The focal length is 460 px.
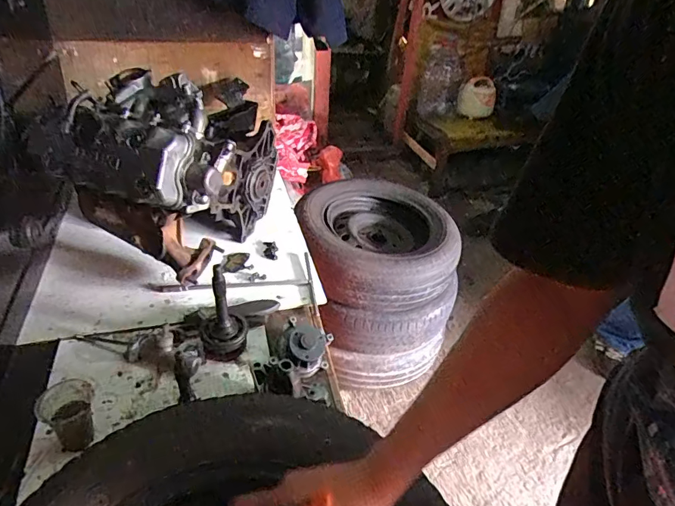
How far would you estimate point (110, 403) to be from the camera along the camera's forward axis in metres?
0.72

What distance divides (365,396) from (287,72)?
5.749 ft

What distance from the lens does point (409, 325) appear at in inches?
53.93

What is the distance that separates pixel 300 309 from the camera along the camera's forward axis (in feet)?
3.03

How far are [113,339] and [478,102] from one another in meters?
2.35

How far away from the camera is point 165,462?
52.3 cm

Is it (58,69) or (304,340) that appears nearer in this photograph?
(304,340)

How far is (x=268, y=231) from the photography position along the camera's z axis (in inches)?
43.17

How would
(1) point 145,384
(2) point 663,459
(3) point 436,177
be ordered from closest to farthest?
(2) point 663,459, (1) point 145,384, (3) point 436,177

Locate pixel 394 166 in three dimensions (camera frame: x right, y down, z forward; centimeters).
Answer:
(33.6, -50.6, 269.5)

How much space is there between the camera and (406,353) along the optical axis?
1.46 metres

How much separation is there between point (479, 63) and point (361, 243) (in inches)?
65.22

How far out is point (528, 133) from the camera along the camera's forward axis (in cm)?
263.0

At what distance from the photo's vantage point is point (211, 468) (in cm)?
53.3

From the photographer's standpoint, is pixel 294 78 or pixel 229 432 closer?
pixel 229 432

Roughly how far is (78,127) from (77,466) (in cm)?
52.2

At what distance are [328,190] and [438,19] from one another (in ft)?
4.93

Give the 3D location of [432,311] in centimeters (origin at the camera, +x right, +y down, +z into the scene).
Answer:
(28.5, 17.5, 139.1)

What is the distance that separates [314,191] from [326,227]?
0.14m

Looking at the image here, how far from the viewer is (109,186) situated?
31.38 inches

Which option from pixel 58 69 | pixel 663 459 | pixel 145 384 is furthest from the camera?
pixel 58 69

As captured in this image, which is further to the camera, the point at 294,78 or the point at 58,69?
the point at 294,78

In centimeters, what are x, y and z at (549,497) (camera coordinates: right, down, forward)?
(61.0, 70.3, 136.3)
